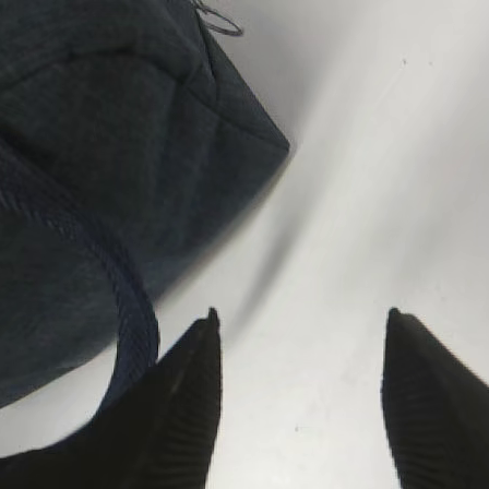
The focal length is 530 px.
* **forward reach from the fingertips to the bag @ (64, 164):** 2 in
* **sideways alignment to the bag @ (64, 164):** Left: 3 in
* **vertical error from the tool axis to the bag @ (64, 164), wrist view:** Up: 1 in
